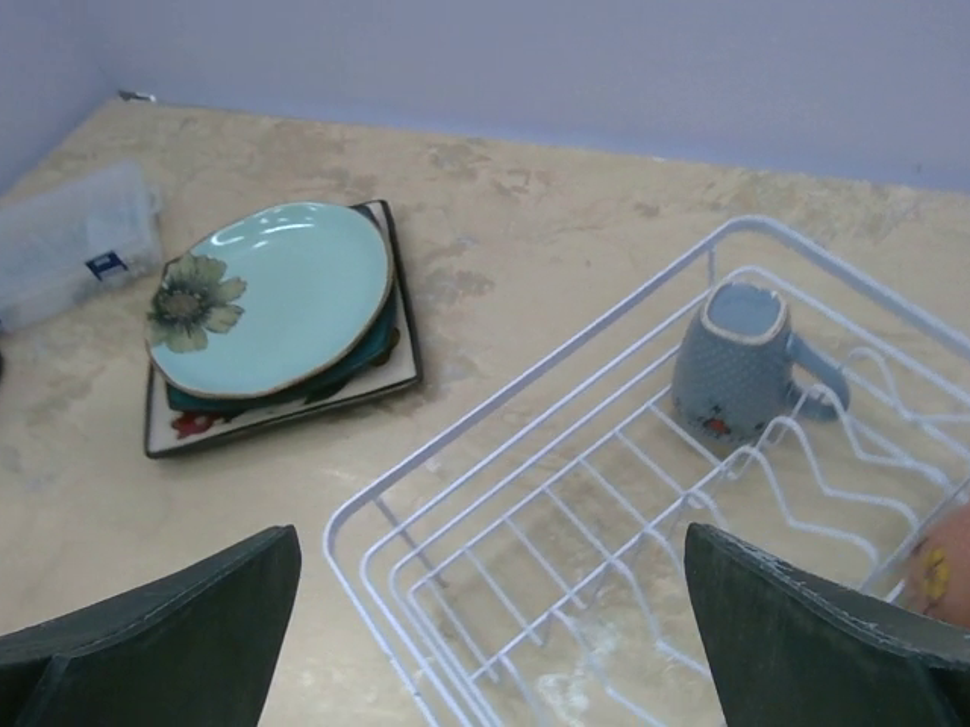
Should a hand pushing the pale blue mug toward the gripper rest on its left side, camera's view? No.
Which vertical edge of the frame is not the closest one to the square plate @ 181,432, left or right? Right.
